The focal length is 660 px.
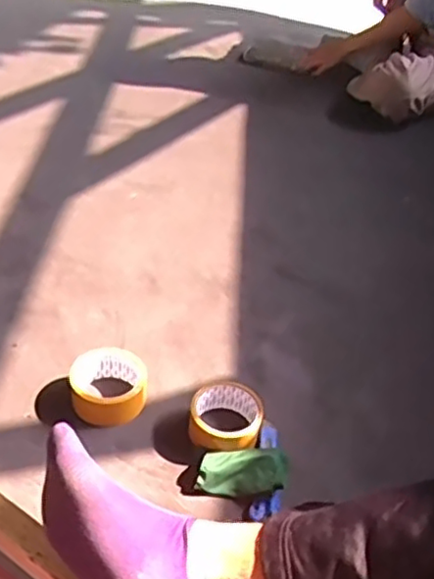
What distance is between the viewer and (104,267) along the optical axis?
1.047m

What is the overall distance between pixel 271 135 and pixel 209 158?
0.809 feet

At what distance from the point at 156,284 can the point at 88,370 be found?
0.212m

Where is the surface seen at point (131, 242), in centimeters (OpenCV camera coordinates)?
(-14.1, -7.7, 109.9)

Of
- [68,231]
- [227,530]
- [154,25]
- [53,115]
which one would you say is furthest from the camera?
[154,25]

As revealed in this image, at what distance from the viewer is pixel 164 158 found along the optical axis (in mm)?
1293

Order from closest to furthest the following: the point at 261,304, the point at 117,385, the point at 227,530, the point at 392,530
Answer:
the point at 392,530 < the point at 227,530 < the point at 117,385 < the point at 261,304

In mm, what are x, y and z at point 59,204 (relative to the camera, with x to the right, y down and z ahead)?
(-272, -146, 1149)

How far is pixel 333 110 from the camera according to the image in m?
1.512

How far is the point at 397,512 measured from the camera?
0.576 metres

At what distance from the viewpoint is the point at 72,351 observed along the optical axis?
890 millimetres

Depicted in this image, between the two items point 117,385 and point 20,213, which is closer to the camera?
point 117,385

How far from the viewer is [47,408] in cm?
82.7

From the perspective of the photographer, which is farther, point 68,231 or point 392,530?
point 68,231

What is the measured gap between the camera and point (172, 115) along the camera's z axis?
1.422 meters

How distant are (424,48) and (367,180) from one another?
54.4cm

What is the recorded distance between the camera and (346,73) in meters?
1.593

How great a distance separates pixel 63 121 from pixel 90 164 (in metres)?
0.141

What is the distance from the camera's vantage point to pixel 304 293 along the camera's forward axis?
1.010 m

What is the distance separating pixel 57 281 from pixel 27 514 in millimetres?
408

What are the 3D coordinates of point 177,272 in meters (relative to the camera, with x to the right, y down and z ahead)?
(-0.062, -0.026, 1.052)

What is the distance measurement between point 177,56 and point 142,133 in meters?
0.409

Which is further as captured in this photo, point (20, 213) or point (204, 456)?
point (20, 213)
